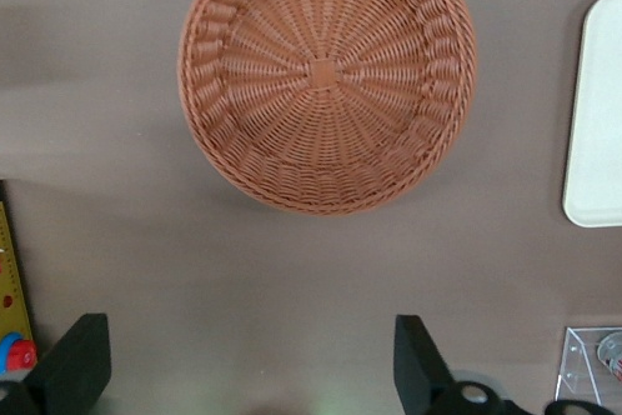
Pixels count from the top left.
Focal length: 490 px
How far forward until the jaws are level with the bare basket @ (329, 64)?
375 millimeters

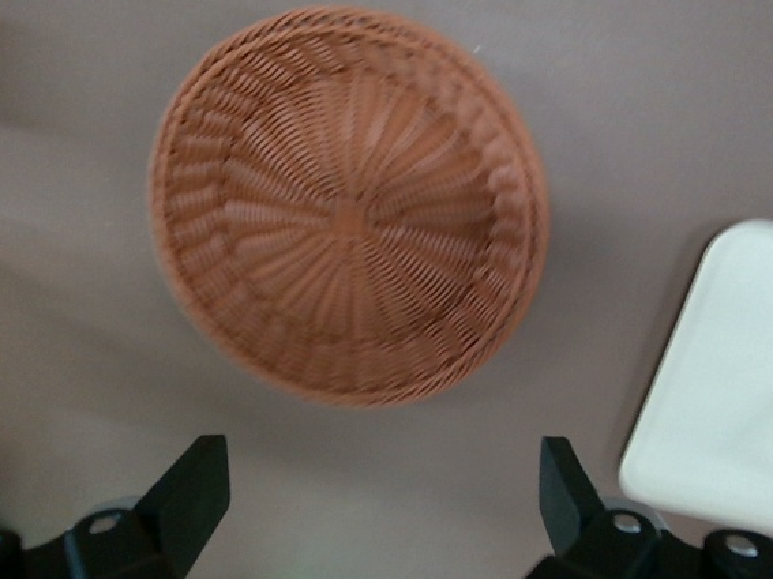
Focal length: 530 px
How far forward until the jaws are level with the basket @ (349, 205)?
271 millimeters

